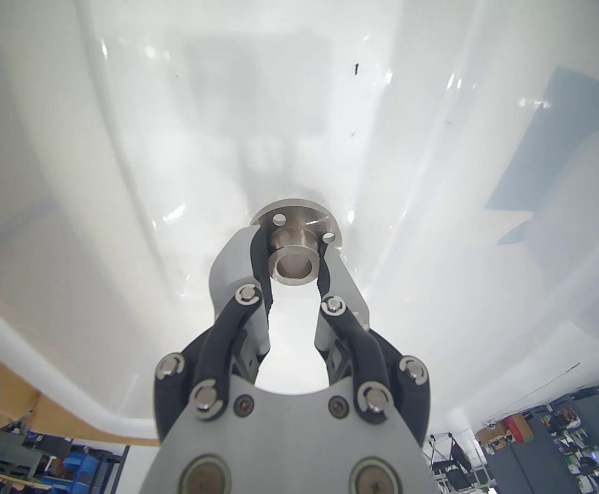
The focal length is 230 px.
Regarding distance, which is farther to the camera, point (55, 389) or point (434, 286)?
point (434, 286)

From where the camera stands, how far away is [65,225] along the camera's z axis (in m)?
0.14

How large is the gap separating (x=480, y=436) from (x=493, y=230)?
19.330 ft

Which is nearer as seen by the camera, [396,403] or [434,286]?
[396,403]

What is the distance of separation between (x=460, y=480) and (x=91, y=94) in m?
5.45

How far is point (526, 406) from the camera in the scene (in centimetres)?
311.8

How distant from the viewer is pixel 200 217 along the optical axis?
147 millimetres

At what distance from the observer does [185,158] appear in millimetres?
124

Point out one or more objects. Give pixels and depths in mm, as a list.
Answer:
- metal flanged bushing [295, 267]: 136 mm
- white tray [141, 140]: 117 mm

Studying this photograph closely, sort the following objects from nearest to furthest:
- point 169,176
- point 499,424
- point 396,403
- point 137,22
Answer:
point 396,403 < point 137,22 < point 169,176 < point 499,424

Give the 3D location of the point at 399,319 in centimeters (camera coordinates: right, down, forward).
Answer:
(11.6, 7.4, 23.7)

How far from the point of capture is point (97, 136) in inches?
4.49

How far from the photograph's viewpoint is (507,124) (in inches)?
4.70

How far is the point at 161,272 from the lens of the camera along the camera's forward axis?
17.6cm

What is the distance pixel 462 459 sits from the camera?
10.797ft

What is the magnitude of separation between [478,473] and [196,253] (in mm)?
6156

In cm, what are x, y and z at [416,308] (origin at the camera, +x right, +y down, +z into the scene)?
(12.9, 6.0, 22.8)

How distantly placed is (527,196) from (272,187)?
0.19m
